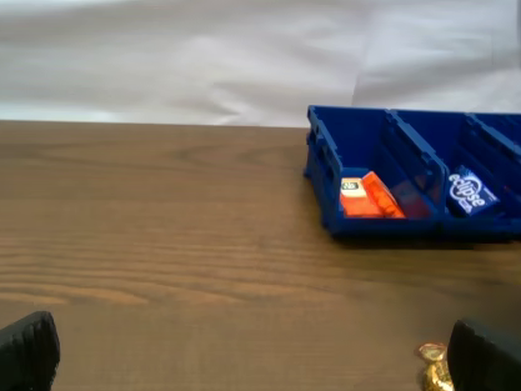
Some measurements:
From the tips of the fingers, how far forward along the approach axis is the blue tray at x=410, y=145?
Answer:
about 32.7 cm
Is the blue pack at x=471, y=197 less than 30 cm from the gripper's fingertips?
Answer:
no
sideways move needed to align with the blue tray at x=410, y=145?
Answer:
right 14.7 cm
Check: the orange box at x=376, y=190 lies to the left of the end effector?
Answer:
no
